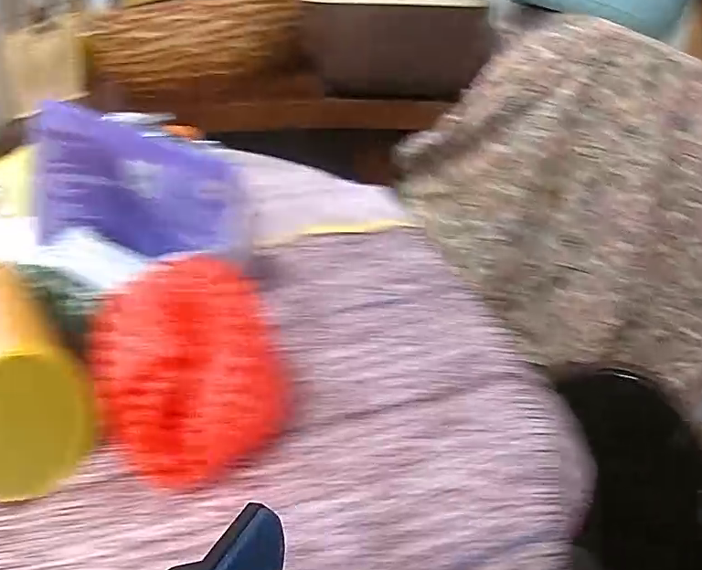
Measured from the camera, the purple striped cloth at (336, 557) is 186 mm away.
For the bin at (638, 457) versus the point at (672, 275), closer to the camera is the bin at (638, 457).
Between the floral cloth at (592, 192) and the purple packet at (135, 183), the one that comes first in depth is the purple packet.
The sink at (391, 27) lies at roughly 615 mm from the camera.
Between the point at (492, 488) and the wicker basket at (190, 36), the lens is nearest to the point at (492, 488).
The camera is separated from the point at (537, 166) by 679 mm.
